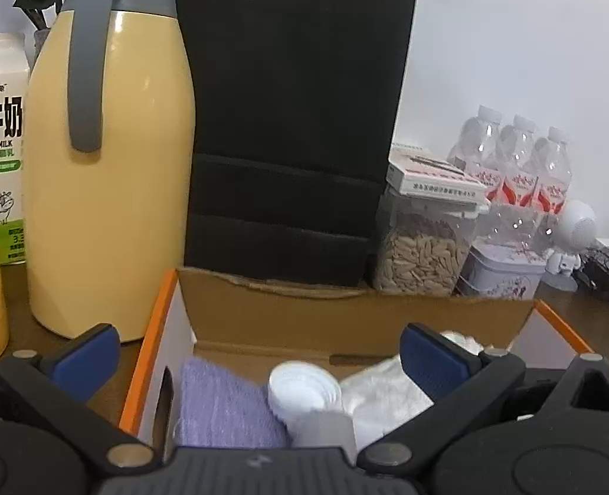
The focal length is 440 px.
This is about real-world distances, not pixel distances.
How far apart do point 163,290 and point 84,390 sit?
17.4cm

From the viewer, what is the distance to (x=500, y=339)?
381 mm

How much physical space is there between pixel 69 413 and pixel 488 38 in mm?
605

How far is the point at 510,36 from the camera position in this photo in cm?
50.4

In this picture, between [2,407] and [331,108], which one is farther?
[331,108]

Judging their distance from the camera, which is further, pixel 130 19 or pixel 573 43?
pixel 573 43

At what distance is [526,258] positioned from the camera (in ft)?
1.64

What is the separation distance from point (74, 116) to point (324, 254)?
0.30 meters

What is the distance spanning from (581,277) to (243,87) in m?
0.60

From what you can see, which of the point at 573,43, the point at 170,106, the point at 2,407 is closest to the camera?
the point at 2,407

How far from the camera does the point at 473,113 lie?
54.4 centimetres

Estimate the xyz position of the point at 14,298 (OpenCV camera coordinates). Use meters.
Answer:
(-0.261, 0.051, 0.336)

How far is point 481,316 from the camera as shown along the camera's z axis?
364 mm

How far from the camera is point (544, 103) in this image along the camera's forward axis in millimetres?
548

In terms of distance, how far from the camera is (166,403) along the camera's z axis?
0.770ft

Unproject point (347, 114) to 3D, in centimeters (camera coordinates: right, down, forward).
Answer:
(4.3, -12.8, 41.1)

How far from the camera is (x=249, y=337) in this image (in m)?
0.34

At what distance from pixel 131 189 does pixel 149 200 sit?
16 mm

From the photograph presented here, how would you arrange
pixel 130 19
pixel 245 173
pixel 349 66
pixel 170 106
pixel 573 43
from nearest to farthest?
pixel 130 19
pixel 170 106
pixel 349 66
pixel 245 173
pixel 573 43

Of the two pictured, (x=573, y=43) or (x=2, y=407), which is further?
(x=573, y=43)

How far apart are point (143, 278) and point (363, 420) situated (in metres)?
0.19

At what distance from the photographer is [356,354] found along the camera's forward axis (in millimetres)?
364

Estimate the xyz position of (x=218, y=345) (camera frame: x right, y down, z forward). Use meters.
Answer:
(-0.067, 0.079, 0.341)
